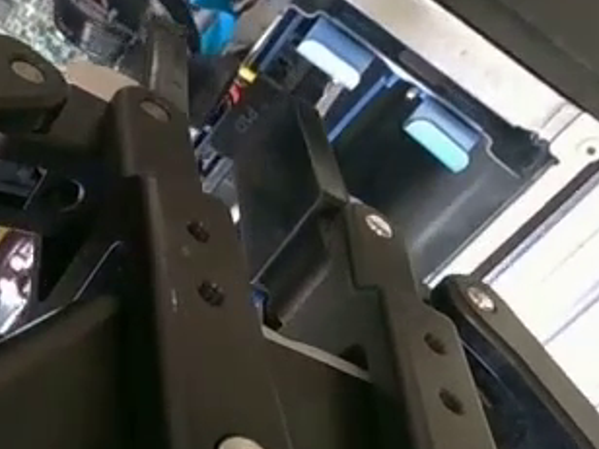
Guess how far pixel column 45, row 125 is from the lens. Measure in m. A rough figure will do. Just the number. 0.11
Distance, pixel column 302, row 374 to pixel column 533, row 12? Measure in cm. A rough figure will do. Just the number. 10
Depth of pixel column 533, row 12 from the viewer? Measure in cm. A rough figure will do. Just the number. 15
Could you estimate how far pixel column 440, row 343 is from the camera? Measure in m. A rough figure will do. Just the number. 0.10
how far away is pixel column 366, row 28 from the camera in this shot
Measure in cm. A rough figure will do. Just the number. 18
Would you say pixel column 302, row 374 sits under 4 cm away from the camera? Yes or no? no
